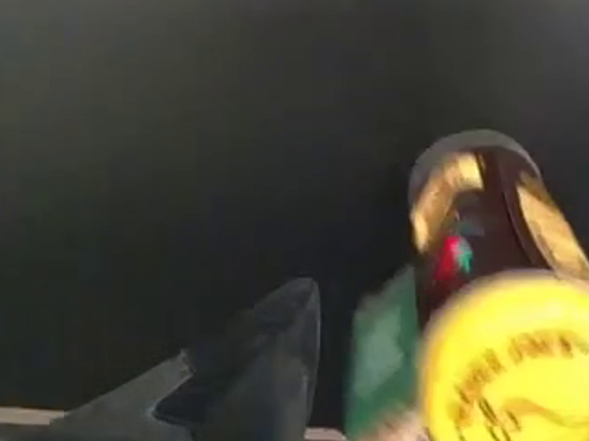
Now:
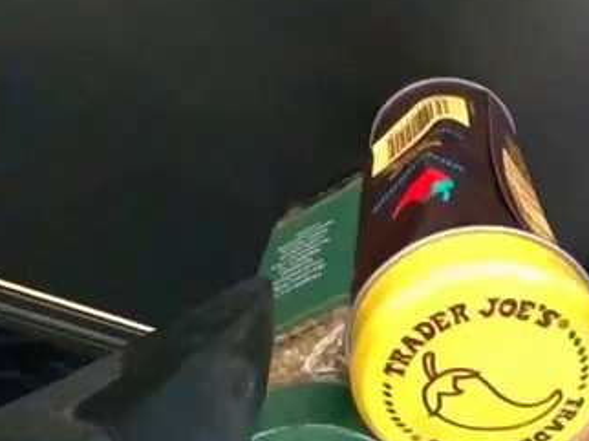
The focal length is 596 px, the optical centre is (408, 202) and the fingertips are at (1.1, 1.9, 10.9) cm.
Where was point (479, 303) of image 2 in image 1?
[509, 350]
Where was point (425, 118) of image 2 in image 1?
[444, 181]
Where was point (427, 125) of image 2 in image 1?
[446, 188]
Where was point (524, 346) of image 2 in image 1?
[558, 375]
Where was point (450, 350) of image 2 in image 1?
[499, 391]
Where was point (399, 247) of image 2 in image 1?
[437, 305]
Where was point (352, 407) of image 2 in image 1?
out of view
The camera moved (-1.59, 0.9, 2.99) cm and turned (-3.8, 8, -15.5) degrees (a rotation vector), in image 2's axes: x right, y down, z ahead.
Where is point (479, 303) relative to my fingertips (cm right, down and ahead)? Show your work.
Match in image 1: (509, 350)
Lens distortion: small
Corrected for the turn = (509, 350) rotated by (3.8, -8, 15.5) degrees = (388, 318)
Shift in x = 388 - 479 = -91 px
Pixels from centre = 388 - 408 = -20 px
Depth = (focal length * move right - pixels from centre * move ahead) / shift = (596 * (-1.59) - (-20) * 2.99) / (-91) = (-947.64 - (-59.8)) / (-91) = -887.84 / (-91) = 9.8 cm
Right of the camera = (x - centre x) * depth / focal length = (479 - 408) * 9.8 / 596 = 1.2 cm
Down from the camera = (y - centre y) * depth / focal length = (303 - 202) * 9.8 / 596 = 1.7 cm
From the fingertips = (right, down, depth) - fingertips = (1.2, 1.7, 9.8) - (1.1, 1.9, 10.9) = (0.1, -0.2, -1.1) cm
Is that point where the fingertips would close? yes
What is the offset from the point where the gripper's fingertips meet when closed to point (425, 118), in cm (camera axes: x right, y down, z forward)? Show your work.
Match in image 1: (444, 181)
Lens distortion: small
Corrected for the turn = (444, 181) rotated by (3.8, -8, 15.5) degrees = (371, 141)
Shift in x = 371 - 425 = -54 px
Pixels from centre = 371 - 408 = -37 px
Depth = (focal length * move right - pixels from centre * move ahead) / shift = (596 * (-1.59) - (-37) * 2.99) / (-54) = (-947.64 - (-110.63)) / (-54) = -837.01 / (-54) = 15.5 cm
Right of the camera = (x - centre x) * depth / focal length = (425 - 408) * 15.5 / 596 = 0.4 cm
Down from the camera = (y - centre y) * depth / focal length = (118 - 202) * 15.5 / 596 = -2.2 cm
From the fingertips = (right, down, depth) - fingertips = (0.4, -2.2, 15.5) - (1.1, 1.9, 10.9) = (-0.7, -4.1, 4.6) cm
Is that point where the fingertips would close? no
